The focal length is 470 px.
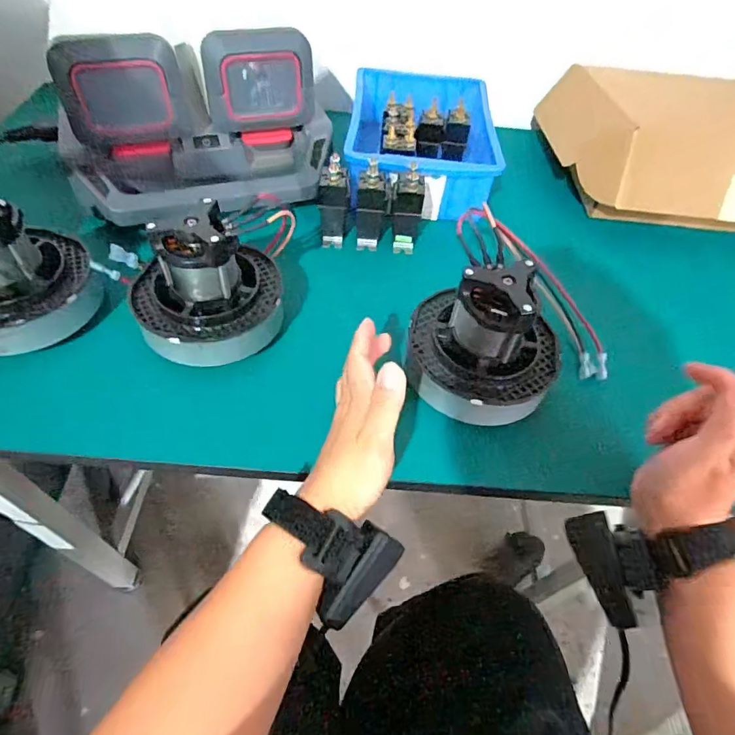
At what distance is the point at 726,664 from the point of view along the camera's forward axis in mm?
278

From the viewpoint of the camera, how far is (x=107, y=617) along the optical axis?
92.3 centimetres

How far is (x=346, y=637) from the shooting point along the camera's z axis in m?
0.920

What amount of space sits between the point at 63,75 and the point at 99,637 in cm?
95.6

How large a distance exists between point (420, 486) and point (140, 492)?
31.56 inches

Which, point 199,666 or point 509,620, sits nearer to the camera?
point 199,666

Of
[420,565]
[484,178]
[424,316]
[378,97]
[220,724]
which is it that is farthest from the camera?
[420,565]

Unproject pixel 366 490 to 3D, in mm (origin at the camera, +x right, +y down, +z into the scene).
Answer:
(-1, 75, 287)

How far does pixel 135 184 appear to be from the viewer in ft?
1.612

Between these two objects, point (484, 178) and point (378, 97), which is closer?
point (484, 178)

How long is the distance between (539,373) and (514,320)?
0.072 metres

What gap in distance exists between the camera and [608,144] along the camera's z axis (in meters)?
0.533

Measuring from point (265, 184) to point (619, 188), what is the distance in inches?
15.60

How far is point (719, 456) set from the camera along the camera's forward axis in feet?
0.955

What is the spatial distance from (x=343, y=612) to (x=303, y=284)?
1.053 ft

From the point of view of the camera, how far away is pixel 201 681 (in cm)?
23.9

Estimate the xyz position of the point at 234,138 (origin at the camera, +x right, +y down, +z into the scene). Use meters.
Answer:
(-0.147, -0.253, 0.520)

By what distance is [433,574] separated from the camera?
1147 millimetres

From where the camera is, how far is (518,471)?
40.8cm

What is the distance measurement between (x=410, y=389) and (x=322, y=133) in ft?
1.072

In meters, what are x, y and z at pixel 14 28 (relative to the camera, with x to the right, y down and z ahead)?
(-0.534, -0.514, 0.714)

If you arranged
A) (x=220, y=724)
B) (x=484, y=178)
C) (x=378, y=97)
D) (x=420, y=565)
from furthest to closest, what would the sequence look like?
(x=420, y=565), (x=378, y=97), (x=484, y=178), (x=220, y=724)
